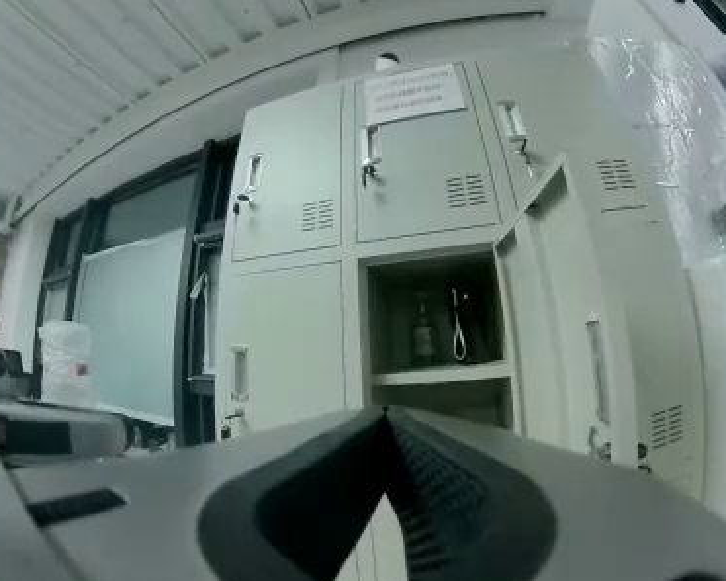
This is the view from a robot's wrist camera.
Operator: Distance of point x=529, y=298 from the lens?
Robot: The depth is 39.0 centimetres.
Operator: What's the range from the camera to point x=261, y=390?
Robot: 54.9 centimetres or so.
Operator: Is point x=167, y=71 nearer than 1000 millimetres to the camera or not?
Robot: no
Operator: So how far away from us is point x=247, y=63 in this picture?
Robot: Around 138.5 centimetres.
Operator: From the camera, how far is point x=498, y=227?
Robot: That's 46.4 centimetres.
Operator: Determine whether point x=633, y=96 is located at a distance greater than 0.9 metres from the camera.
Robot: no
